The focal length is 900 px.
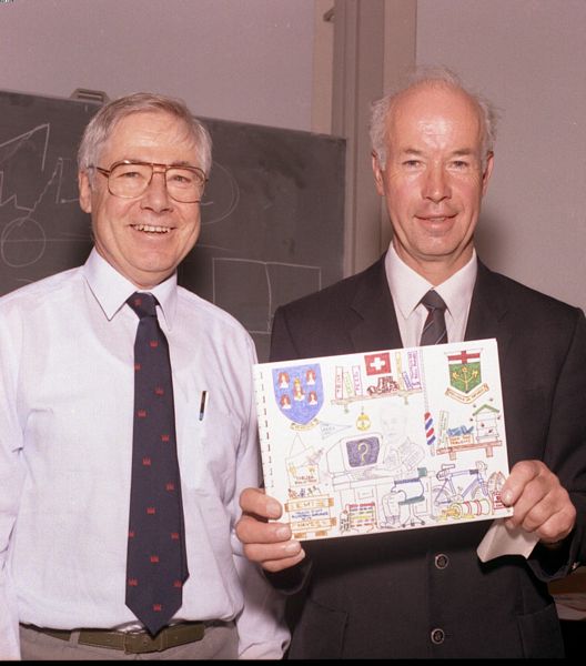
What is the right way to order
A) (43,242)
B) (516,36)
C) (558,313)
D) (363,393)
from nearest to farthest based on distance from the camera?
(363,393), (558,313), (43,242), (516,36)

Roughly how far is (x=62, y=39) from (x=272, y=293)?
1.78m

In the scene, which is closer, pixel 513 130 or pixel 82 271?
pixel 82 271

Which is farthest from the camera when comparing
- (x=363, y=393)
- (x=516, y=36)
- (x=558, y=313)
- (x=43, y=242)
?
(x=516, y=36)

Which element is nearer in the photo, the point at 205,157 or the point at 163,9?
the point at 205,157

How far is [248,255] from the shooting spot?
156 inches

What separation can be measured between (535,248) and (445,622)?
93.5 inches

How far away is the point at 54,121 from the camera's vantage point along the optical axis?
12.0ft

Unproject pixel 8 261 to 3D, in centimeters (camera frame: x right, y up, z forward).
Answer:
(-113, 28, 357)

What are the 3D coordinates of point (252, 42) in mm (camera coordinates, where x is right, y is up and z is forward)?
(-224, 1607, 4984)

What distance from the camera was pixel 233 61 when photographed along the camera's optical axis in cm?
492

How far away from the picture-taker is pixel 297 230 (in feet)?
13.5

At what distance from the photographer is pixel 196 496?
2236mm

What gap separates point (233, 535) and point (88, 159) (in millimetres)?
1079

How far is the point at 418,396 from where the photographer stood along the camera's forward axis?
6.28 ft

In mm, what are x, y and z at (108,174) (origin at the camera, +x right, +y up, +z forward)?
(-482, 413, 2350)

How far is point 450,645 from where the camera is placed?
2.12 m

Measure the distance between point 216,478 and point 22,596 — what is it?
1.76ft

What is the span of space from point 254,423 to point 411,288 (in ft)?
1.86

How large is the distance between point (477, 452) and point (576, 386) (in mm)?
430

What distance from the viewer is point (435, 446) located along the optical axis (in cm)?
193

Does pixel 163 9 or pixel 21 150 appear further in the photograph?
pixel 163 9

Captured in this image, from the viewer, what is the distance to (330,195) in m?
4.22
